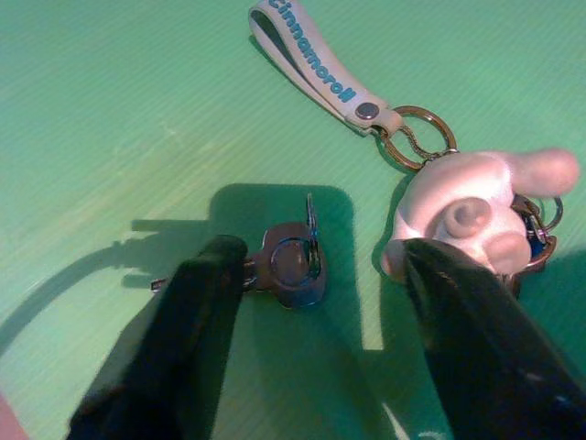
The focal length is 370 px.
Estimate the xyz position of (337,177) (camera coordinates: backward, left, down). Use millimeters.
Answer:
(-132, -14, -16)

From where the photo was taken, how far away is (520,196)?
0.386 ft

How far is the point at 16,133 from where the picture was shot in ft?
0.465

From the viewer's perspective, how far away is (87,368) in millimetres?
112

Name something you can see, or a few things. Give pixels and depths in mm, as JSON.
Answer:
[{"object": "white strap", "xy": [316, 64], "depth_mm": 139}, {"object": "silver key", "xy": [290, 266], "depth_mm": 117}]

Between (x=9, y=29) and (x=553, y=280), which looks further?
(x=9, y=29)

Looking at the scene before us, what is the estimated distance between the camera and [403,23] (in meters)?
0.159

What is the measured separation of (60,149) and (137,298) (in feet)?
0.221

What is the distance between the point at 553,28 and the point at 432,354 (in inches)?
6.13

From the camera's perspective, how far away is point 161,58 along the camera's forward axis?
154 millimetres

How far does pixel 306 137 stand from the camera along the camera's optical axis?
13.9cm

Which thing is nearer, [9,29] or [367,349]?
[367,349]

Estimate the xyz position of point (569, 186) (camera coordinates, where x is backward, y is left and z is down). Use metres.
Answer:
(-0.104, -0.077, -0.010)

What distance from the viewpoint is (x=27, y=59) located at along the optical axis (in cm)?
15.5

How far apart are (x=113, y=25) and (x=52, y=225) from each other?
0.307 ft

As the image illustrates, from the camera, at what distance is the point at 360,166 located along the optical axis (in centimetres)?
13.3

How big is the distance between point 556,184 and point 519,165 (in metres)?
0.011

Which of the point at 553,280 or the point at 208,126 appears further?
the point at 208,126
